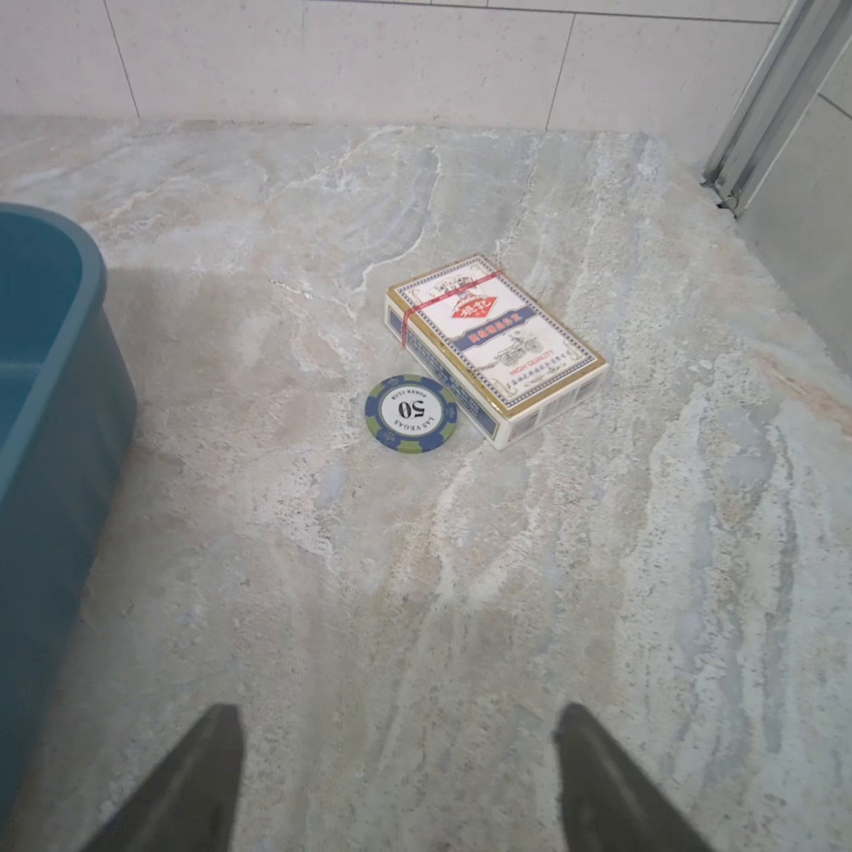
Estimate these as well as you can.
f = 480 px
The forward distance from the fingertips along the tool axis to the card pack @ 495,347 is 14 centimeters.
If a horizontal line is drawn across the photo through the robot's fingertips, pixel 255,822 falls below it.
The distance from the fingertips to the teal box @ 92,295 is 14 centimeters.
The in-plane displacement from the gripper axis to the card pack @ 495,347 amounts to 4 centimeters to the right and 3 centimeters up.
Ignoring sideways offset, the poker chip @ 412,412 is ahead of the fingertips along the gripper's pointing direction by 13 centimeters.
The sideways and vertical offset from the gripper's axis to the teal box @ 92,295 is 9 centimeters to the left and 6 centimeters up.
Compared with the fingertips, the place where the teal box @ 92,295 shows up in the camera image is higher.
